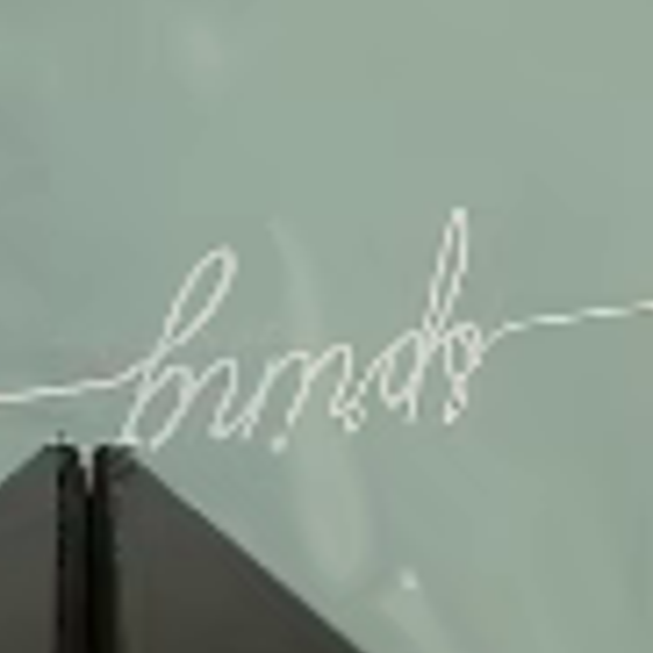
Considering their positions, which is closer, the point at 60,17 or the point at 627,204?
the point at 60,17

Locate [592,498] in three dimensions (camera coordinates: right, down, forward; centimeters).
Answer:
(5.9, 3.9, 40.2)

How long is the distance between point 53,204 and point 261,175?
48mm

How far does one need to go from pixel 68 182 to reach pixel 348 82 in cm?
6.9

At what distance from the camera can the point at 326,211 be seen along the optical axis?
34.5cm

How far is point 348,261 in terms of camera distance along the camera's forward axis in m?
0.350

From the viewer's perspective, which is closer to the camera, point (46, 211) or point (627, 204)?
point (46, 211)

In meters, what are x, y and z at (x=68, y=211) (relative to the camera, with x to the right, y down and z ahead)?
(-0.046, -0.021, 0.306)

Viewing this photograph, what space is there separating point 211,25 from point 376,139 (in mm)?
47

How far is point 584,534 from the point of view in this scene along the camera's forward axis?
15.78 inches

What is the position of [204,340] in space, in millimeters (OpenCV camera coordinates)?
(-23, 3, 328)

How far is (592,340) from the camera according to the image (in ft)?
1.307

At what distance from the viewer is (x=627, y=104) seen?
15.84 inches

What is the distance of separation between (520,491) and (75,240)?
128 mm

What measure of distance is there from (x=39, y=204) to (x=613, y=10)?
15.8 centimetres

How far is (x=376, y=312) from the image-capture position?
0.356 meters

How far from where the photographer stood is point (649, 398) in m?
0.413

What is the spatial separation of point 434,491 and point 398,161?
7.0 centimetres

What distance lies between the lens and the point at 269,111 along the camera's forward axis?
1.097 feet

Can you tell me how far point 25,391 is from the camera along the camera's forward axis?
0.302 metres
